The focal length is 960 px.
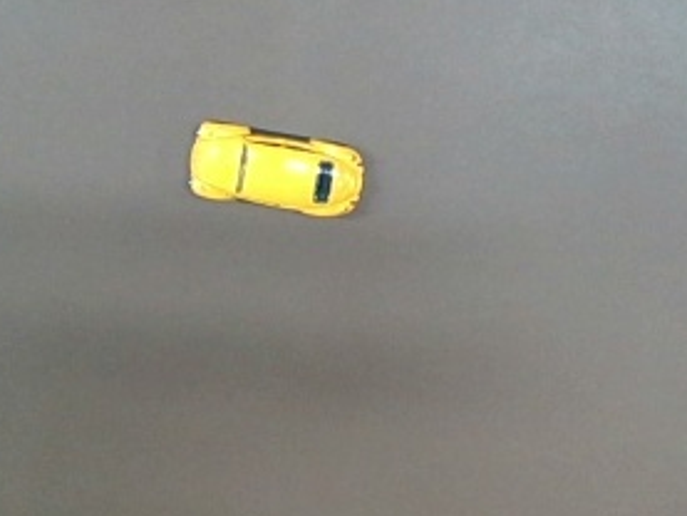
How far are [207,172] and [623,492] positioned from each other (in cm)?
33.5

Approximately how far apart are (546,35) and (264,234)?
0.218 metres

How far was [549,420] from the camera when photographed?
0.616m

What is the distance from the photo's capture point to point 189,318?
64.2cm

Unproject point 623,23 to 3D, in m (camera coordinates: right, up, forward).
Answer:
(0.172, 0.144, 0.569)

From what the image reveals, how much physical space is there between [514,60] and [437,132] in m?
0.065

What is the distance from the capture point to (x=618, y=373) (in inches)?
23.77

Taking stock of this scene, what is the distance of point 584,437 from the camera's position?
0.614 metres

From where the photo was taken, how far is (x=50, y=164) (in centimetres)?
63.9

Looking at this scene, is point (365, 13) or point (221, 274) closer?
point (365, 13)

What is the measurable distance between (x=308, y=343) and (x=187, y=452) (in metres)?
0.110

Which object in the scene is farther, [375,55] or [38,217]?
[38,217]

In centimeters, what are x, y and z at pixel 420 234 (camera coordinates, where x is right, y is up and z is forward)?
(5.0, 1.5, 60.9)

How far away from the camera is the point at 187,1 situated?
0.609 metres

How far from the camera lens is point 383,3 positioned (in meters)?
0.590

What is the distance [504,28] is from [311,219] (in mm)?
171

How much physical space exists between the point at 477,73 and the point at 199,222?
0.200 metres

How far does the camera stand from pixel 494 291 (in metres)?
0.608

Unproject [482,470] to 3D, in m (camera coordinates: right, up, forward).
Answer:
(0.092, -0.139, 0.628)

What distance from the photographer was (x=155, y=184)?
631 millimetres
